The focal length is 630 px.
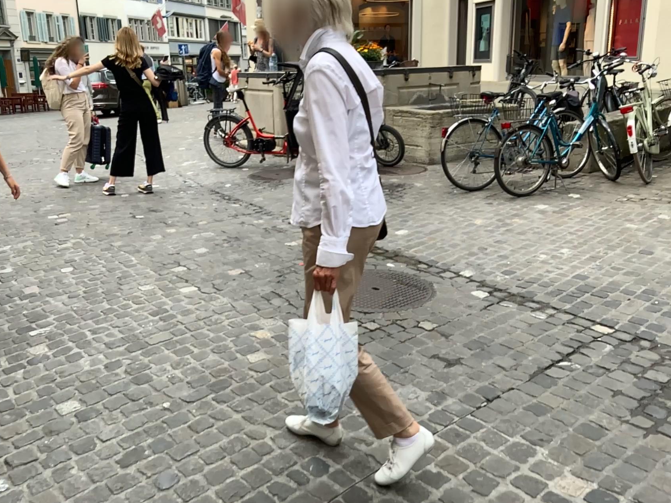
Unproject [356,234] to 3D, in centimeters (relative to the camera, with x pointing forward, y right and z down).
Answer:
(188, 6, -5)

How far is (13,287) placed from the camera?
4027 mm

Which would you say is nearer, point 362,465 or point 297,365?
point 297,365

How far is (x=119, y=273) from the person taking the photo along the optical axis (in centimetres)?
421

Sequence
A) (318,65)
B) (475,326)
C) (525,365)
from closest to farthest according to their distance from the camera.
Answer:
(318,65), (525,365), (475,326)

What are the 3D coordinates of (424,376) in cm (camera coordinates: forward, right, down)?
(279, 39, 55)

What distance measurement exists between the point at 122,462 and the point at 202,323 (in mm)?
1181

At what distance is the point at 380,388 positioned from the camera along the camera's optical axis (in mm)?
1961

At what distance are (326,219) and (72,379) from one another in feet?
5.56

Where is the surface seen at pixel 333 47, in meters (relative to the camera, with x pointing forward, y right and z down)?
(1.73, -0.01, -0.56)

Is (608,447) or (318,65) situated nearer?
(318,65)

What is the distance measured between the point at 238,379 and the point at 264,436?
0.46 metres

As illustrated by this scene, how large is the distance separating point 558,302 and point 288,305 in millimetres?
1526

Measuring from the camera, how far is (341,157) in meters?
1.75

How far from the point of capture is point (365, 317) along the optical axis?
134 inches

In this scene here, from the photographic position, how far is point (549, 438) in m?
2.32

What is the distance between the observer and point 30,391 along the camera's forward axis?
109 inches

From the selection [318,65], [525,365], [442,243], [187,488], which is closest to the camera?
[318,65]

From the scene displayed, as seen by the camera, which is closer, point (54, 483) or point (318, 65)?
point (318, 65)

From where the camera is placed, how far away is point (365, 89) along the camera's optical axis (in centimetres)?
180

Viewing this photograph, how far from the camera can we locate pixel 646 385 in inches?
107

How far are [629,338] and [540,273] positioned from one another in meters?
0.94

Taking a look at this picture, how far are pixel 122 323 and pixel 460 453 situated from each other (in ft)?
6.53
